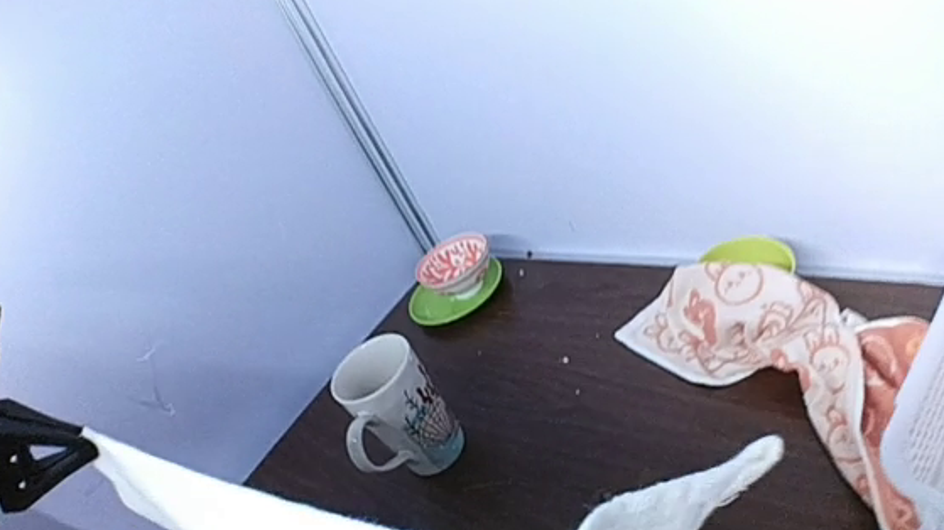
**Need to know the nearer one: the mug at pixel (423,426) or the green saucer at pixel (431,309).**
The mug is closest.

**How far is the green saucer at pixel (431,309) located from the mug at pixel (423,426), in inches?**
Estimated: 12 inches.

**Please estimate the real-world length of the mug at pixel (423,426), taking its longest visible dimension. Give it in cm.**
Around 15 centimeters, longest side.

